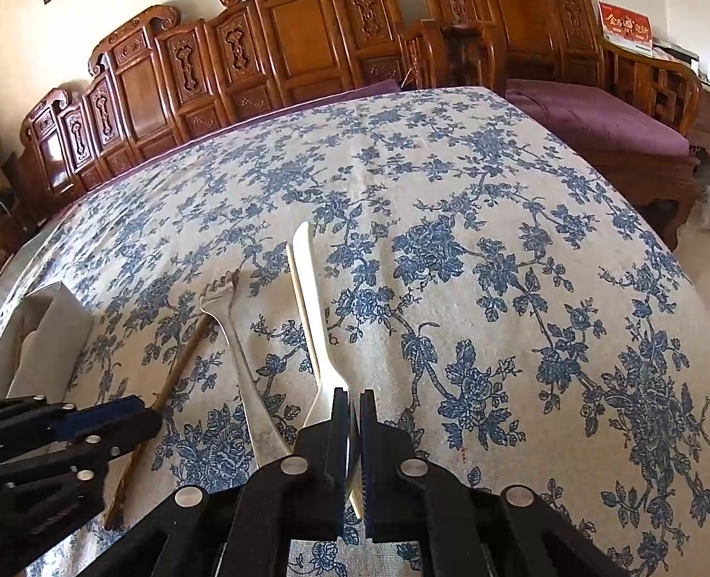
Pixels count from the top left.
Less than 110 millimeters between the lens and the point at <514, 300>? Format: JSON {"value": false}
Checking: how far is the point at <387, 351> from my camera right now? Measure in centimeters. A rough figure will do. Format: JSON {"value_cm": 17}
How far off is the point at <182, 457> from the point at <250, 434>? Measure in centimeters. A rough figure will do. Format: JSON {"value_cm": 4}
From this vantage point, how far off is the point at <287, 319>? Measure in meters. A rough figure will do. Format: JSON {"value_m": 0.21}
